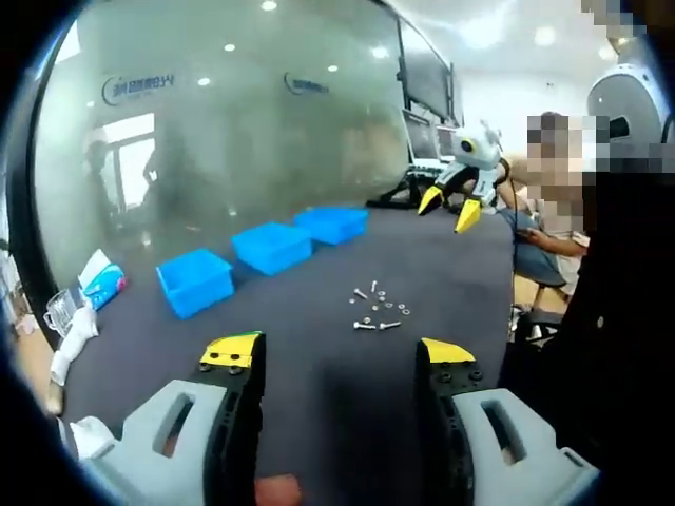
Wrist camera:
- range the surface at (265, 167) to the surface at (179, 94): 15.4 in
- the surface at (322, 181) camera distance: 35.0 in
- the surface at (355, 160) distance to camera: 40.2 in
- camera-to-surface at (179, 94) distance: 15.4 in
